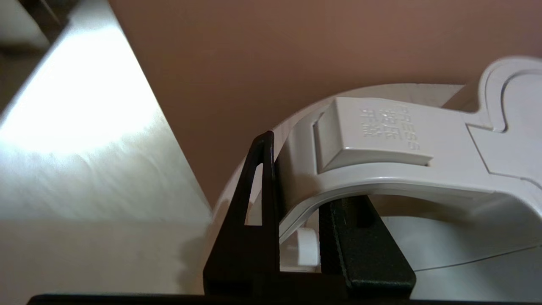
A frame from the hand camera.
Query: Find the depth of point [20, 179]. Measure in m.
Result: Depth: 1.284m.
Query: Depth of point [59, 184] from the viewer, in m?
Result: Looks like 1.260m.
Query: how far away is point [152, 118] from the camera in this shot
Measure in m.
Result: Somewhere near 1.464m.
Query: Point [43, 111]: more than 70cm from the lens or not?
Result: yep
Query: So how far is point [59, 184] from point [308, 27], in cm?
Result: Somewhere around 136.9cm.
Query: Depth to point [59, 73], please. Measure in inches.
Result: Around 65.9in.
